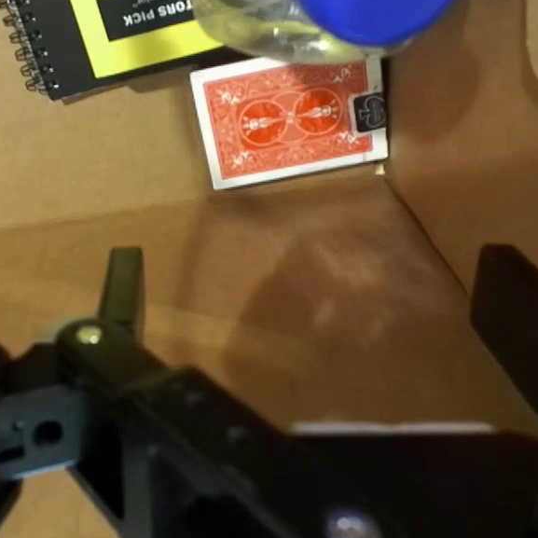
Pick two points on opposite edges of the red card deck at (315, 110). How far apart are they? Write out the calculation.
True size ~ 8.9 cm
Edges: (201, 132), (384, 98)
Size in the image = sqrt((384 - 201)**2 + (132 - 98)**2) = 186 px
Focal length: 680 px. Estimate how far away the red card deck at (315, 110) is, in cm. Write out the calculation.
Distance = focal length * true size / size in the image = 680 * 8.9 / 186 = 32.5 cm
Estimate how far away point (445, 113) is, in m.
0.25
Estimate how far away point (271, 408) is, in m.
0.23
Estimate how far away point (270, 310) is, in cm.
27.8
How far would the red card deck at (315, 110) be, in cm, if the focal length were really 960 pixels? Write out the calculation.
Distance = focal length * true size / size in the image = 960 * 8.9 / 186 = 45.9 cm
